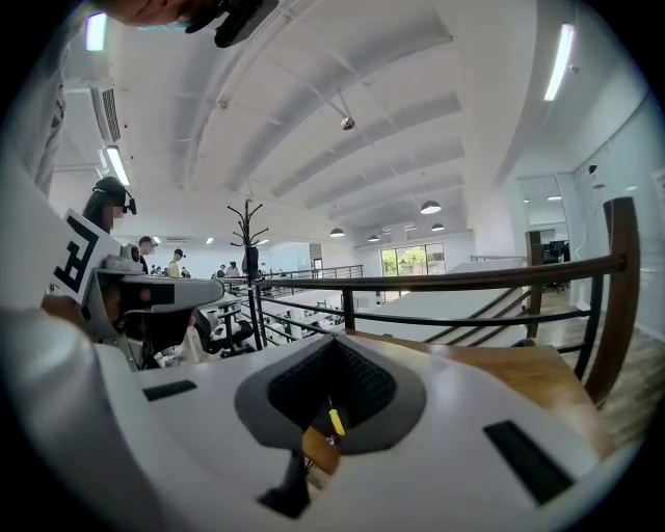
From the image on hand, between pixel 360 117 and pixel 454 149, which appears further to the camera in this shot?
pixel 454 149

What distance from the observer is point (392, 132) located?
2.611 metres

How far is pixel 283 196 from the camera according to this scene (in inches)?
207.40

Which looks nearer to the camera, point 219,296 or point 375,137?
point 219,296

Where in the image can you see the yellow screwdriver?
(338, 421)

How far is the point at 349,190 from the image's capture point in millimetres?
5047

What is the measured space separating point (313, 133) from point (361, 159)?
1.492 m

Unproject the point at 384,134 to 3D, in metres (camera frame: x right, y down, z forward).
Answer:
(1.065, -2.736, 2.700)

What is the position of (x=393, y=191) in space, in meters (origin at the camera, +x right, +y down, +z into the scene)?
(2.109, -2.593, 5.189)

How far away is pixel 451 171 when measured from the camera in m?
3.714

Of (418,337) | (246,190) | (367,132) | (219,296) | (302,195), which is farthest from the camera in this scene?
(302,195)

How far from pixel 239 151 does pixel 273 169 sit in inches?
44.89

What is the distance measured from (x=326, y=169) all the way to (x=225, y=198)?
357.2 cm

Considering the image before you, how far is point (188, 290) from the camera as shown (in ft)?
0.375

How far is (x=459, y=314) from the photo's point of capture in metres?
1.793

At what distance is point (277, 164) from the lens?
144.65 inches

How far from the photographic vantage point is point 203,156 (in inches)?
102.12

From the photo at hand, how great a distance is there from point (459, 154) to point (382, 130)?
2190 mm
